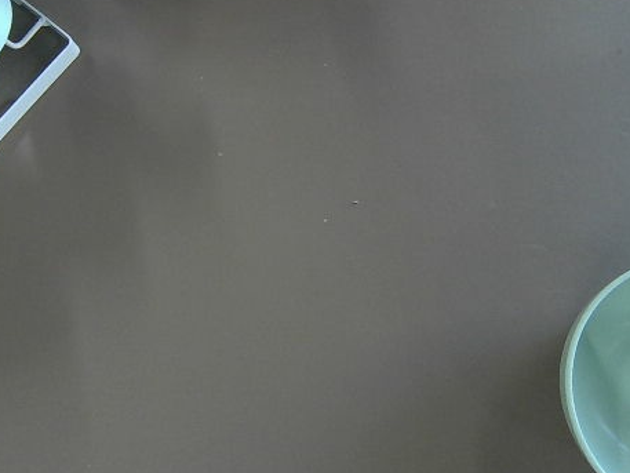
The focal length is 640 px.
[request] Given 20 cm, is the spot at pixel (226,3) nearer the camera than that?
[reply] no
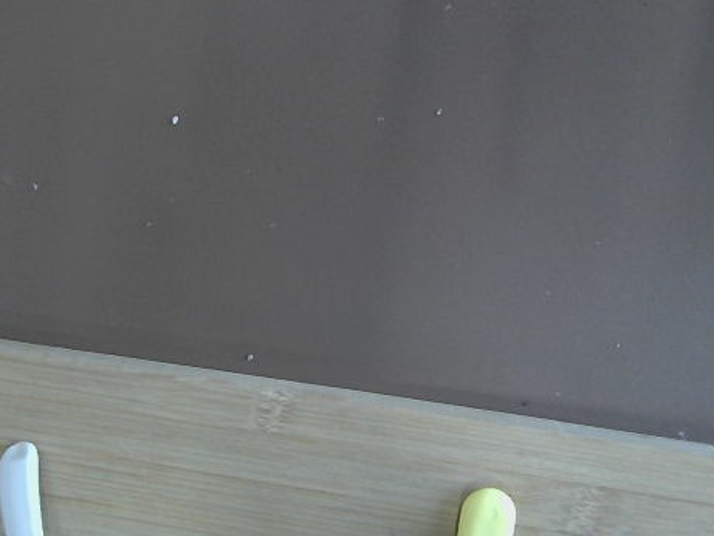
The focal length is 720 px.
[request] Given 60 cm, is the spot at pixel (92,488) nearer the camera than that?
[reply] yes
